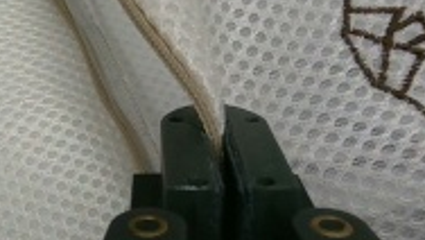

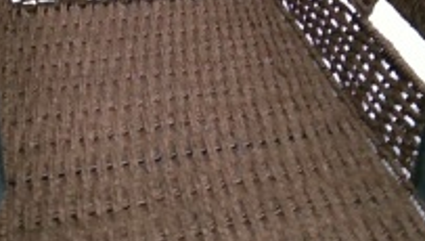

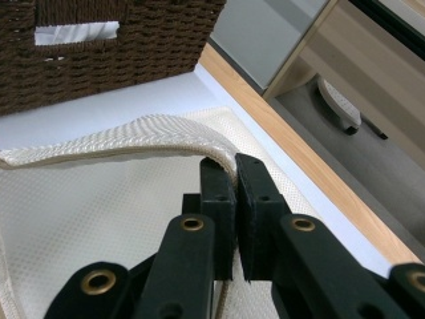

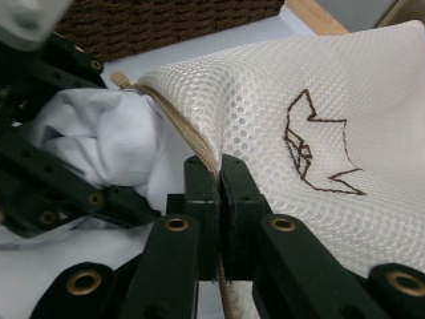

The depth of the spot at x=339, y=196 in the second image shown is 30.2 cm.
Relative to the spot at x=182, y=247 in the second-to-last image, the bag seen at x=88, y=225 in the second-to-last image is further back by 16.7 cm.
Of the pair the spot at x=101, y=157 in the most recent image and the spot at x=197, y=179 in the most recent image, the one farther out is the spot at x=101, y=157 in the most recent image.
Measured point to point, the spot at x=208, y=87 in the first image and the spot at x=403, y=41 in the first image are 5.0 cm apart.
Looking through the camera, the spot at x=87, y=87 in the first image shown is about 14.4 cm away.
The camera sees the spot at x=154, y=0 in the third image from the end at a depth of 41.5 cm.
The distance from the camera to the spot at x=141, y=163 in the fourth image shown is 12.3 cm.
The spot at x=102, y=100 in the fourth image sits 11.7 cm from the camera.
